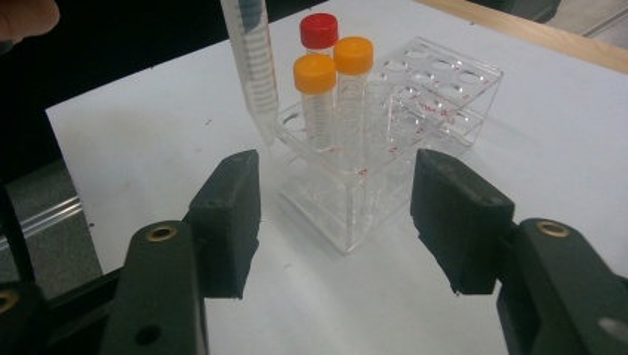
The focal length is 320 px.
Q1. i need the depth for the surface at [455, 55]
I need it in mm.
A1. 243

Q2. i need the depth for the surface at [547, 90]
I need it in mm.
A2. 322

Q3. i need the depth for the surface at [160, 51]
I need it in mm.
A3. 690

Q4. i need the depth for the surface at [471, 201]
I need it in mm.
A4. 76

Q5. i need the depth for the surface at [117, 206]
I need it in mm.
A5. 264

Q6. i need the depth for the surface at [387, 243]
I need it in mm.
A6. 224

